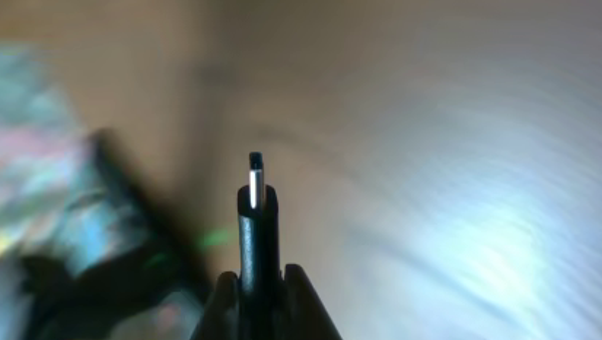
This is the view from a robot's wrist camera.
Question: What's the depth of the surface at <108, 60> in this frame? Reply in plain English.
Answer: I'd say 53.4 cm.

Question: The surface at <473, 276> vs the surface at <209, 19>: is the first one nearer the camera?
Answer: Yes.

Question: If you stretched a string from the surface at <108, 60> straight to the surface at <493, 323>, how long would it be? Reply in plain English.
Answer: approx 47.2 cm

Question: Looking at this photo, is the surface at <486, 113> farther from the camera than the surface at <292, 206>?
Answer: No.

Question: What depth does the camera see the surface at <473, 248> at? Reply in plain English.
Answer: Roughly 26.9 cm.

